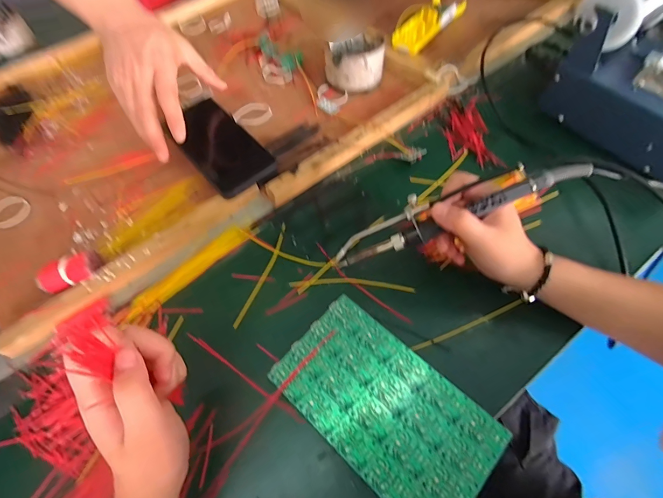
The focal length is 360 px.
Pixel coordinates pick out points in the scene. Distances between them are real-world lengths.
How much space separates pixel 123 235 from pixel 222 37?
40.7 cm

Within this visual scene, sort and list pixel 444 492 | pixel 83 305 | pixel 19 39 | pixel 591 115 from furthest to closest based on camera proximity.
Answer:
pixel 19 39, pixel 591 115, pixel 83 305, pixel 444 492

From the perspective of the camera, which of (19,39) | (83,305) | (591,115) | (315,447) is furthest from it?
(19,39)

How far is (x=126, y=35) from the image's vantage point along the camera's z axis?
380mm

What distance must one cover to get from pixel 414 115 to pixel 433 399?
34.7 centimetres

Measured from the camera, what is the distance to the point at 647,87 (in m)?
0.398

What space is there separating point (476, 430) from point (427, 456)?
4.4 cm

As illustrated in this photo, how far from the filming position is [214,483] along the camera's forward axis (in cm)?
28.9

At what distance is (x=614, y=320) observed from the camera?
1.064 ft

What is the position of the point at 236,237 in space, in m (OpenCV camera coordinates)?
(-0.108, -0.013, 0.399)

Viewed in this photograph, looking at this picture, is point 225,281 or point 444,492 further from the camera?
point 225,281

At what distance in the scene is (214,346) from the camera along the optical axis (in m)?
0.343

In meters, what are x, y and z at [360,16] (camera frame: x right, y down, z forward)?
(0.051, -0.431, 0.652)

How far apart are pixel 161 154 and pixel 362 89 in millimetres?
285

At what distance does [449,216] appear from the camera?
0.958ft

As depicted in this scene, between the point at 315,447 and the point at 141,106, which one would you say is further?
the point at 141,106

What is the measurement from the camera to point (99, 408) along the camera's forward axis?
0.656 feet

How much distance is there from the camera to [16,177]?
0.453 metres

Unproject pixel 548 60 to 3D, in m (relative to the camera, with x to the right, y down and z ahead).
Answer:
(0.270, -0.236, 0.453)

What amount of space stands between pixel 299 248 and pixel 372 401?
0.563 feet

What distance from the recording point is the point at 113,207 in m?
0.426

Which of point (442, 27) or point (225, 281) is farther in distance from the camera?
point (442, 27)
